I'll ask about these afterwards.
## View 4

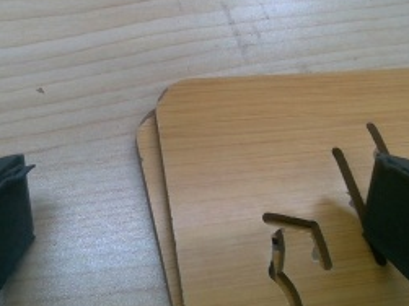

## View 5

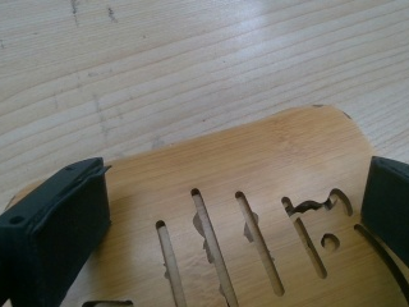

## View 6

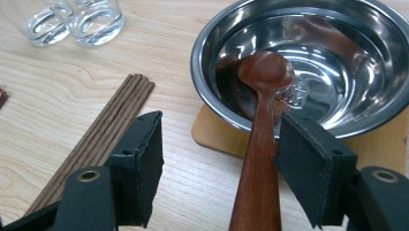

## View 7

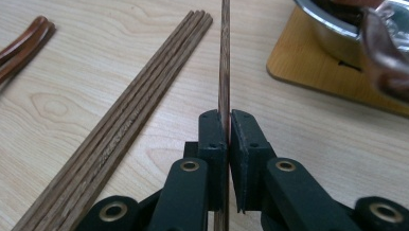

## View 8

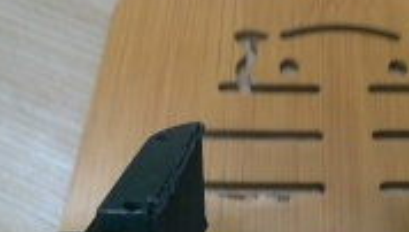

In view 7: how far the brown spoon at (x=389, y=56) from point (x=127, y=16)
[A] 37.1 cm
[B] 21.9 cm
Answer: B
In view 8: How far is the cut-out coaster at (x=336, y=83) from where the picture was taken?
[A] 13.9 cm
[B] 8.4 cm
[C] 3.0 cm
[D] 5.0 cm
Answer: A
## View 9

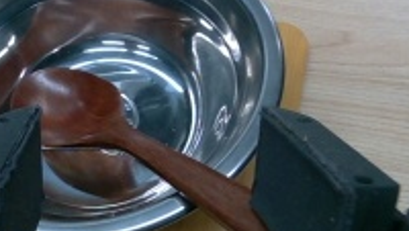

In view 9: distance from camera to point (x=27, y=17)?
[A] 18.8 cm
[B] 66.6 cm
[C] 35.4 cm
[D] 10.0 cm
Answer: A
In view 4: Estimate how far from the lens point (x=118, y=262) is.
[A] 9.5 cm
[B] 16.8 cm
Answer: A
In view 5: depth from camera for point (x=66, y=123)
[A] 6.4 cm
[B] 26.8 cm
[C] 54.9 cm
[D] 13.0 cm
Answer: D
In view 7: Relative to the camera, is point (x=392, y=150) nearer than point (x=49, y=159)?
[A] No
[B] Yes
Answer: B
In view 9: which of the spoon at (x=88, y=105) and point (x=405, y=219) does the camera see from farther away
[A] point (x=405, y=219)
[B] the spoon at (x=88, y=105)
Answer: B
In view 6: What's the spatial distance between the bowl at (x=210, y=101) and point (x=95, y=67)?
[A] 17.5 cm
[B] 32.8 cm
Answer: A
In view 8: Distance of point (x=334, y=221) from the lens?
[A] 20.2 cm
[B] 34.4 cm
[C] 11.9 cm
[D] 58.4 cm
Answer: C
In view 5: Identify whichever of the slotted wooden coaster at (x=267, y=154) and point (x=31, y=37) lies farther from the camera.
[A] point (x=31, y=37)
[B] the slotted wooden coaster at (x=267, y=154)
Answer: A
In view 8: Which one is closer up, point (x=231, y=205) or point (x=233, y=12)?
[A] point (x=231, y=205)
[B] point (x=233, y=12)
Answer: A
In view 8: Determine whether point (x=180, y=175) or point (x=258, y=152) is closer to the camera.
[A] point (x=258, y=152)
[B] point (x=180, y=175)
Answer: B
